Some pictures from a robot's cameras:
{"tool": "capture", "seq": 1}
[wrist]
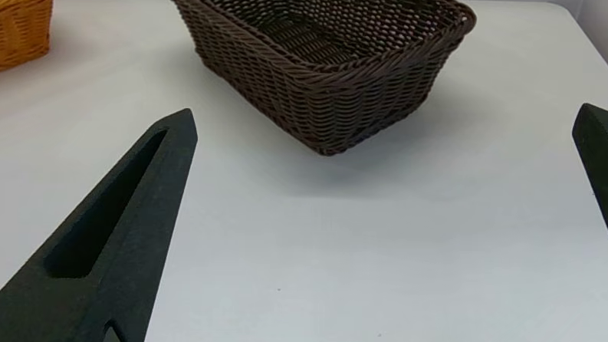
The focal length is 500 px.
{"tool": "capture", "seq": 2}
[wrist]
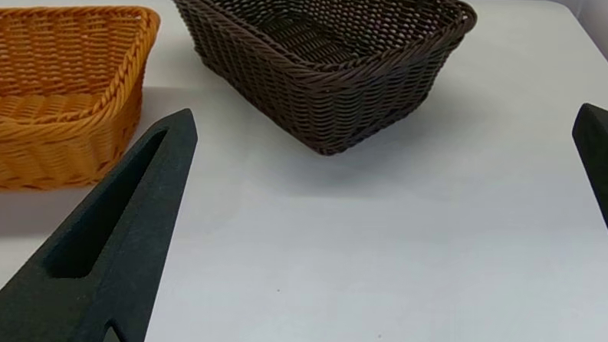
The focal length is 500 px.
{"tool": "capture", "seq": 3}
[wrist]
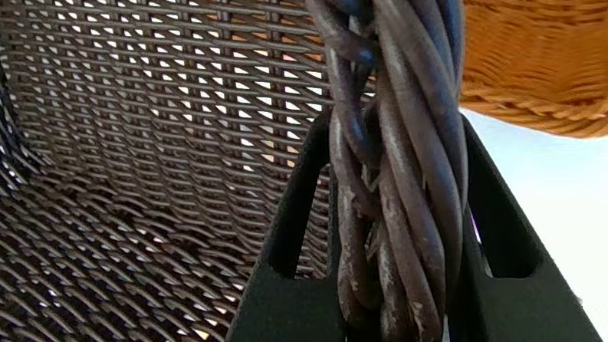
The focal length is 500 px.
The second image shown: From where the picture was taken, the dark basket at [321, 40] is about 563 millimeters away.
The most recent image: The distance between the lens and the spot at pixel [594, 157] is 322 millimeters.
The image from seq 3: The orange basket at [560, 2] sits 297 millimeters from the camera.
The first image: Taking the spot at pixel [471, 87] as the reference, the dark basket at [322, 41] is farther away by 75 millimeters.
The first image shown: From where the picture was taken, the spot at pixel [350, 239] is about 358 millimeters away.
